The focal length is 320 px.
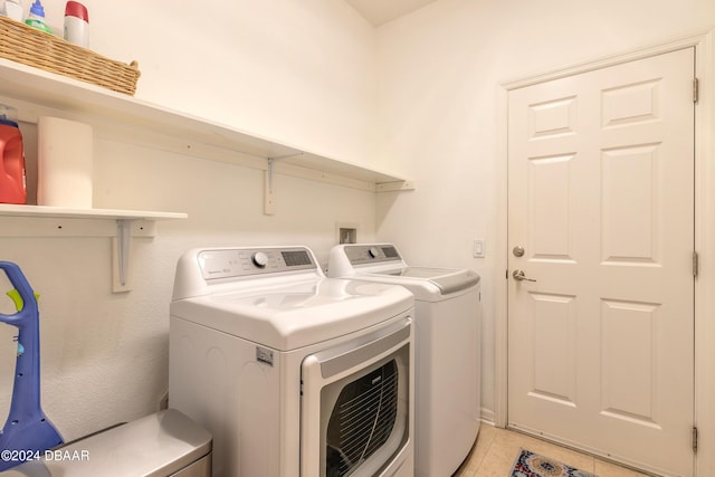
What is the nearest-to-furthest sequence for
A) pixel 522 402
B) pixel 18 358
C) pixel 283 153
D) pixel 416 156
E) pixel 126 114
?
pixel 18 358 → pixel 126 114 → pixel 283 153 → pixel 522 402 → pixel 416 156

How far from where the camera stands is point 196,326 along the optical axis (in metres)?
1.05

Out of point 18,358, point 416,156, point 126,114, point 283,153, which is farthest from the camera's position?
point 416,156

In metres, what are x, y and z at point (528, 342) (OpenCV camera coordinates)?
(1.03, 0.63, 1.96)

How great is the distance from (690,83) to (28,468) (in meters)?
2.82

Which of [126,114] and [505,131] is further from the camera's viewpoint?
[505,131]

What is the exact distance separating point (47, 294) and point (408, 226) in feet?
6.44

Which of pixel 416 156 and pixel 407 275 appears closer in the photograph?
pixel 407 275

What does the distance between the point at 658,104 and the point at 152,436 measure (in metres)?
2.52

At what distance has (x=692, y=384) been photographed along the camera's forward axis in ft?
5.11

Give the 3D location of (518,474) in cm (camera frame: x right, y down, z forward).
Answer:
(80, 117, 161)

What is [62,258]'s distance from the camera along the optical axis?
109 cm

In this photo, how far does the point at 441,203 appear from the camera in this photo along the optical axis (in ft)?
7.47

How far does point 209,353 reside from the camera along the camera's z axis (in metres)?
1.00

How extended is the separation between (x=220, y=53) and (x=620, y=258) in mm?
2277

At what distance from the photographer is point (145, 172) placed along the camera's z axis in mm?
1297

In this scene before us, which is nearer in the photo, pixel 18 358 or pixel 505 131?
pixel 18 358

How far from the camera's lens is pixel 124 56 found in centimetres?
125

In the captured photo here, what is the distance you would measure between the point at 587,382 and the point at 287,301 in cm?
177

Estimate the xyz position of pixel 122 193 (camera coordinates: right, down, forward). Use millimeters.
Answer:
(-891, -169, 1231)

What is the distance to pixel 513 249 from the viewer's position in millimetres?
2012

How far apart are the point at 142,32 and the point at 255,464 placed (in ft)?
5.20

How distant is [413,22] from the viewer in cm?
241
